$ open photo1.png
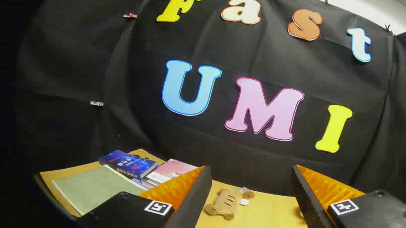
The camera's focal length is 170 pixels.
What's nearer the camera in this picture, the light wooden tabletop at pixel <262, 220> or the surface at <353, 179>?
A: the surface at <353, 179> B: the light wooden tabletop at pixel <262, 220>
B
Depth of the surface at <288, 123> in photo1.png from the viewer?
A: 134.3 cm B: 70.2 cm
B
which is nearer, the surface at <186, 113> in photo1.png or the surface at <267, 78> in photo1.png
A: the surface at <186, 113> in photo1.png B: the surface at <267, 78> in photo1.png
B
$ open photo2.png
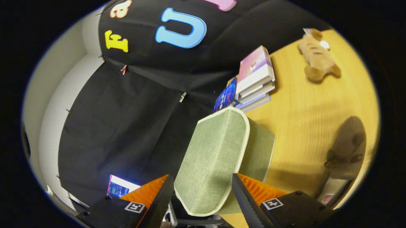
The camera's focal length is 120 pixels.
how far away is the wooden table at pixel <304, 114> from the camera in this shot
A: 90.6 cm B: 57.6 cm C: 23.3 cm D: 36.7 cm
C
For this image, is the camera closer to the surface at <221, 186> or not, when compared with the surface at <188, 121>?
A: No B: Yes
B
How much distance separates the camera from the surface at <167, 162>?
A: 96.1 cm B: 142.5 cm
A
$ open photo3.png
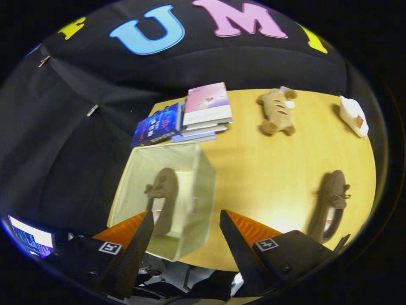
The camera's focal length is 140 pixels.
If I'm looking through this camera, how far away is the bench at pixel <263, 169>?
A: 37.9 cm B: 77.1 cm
A
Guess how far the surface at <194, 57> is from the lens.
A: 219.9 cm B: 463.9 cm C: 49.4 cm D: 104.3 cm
C
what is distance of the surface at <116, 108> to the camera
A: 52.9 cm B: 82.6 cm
B
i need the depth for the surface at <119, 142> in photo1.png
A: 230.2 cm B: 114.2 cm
B
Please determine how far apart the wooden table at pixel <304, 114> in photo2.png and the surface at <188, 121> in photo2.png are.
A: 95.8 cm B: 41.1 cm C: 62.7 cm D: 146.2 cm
A
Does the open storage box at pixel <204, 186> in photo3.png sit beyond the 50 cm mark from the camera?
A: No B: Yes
A
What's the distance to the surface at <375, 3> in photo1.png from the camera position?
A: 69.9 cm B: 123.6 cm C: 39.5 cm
C
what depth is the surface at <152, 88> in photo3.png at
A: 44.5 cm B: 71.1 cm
B
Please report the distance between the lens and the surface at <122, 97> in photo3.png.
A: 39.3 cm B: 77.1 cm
B
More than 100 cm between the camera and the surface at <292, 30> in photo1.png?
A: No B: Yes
A
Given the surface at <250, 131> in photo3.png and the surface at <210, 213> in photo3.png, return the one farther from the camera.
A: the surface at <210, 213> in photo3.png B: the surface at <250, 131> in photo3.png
B
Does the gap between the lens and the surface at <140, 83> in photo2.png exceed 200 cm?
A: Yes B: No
B
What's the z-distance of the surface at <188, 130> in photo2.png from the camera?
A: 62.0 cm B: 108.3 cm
B
